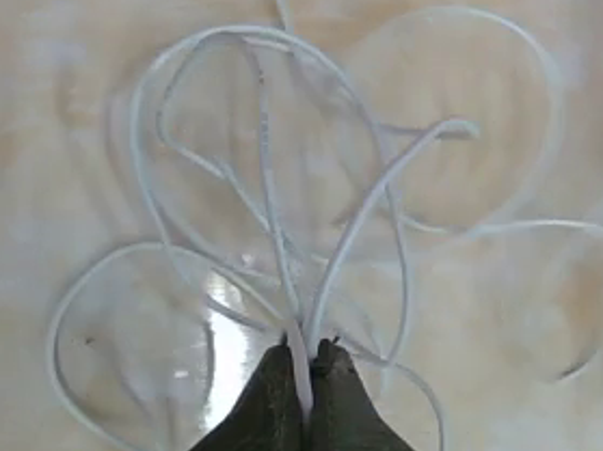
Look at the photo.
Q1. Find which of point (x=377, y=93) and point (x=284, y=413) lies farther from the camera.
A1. point (x=377, y=93)

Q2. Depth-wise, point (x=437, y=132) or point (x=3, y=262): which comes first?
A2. point (x=3, y=262)

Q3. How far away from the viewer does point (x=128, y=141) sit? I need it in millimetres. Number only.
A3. 188

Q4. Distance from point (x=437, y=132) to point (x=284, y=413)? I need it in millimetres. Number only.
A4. 134

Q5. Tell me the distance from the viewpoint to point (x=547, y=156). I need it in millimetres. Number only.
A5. 245

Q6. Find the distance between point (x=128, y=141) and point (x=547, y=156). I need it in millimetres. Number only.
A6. 124

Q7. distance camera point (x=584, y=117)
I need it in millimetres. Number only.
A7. 253

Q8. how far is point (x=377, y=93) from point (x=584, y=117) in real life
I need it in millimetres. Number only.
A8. 73

